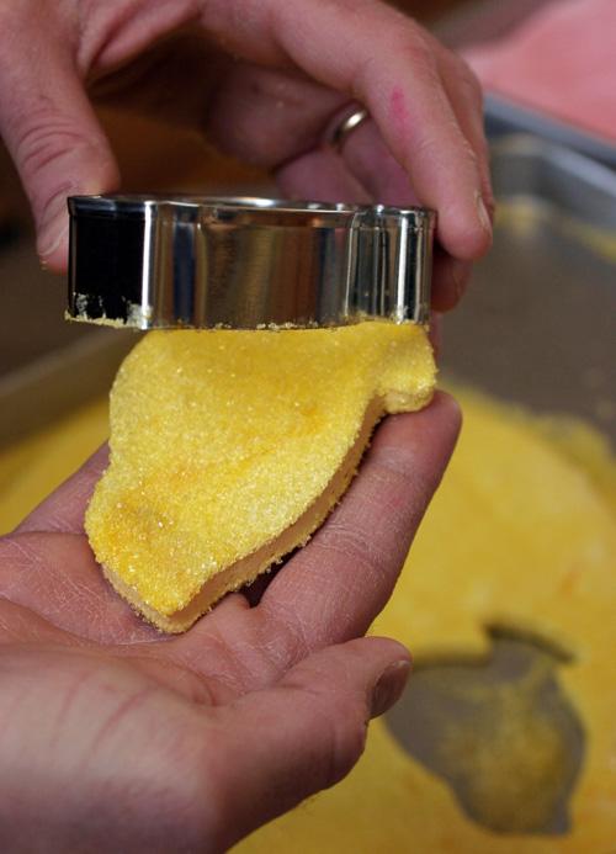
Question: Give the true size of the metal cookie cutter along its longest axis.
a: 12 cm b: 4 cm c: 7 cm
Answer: c

